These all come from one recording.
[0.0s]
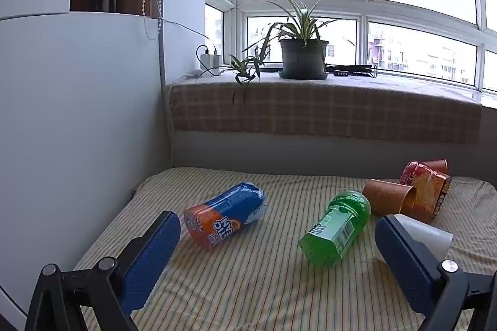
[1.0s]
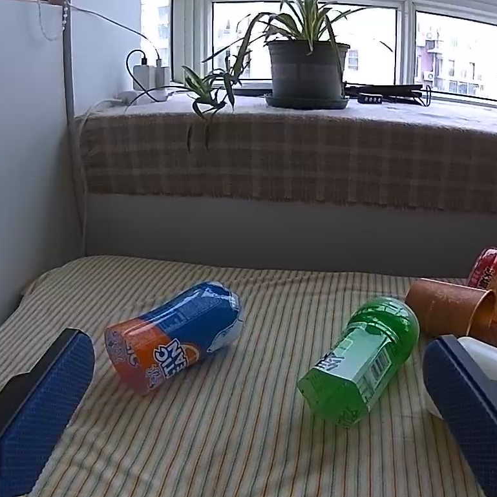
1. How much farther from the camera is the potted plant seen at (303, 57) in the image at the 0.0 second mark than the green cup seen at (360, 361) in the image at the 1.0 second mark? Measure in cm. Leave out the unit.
33.2
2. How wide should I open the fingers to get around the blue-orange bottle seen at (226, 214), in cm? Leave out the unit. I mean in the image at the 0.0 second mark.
6.0
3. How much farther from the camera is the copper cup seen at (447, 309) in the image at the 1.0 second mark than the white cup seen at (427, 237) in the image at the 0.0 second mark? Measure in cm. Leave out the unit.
11.6
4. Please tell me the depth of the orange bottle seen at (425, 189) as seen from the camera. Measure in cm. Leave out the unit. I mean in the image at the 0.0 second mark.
34.6
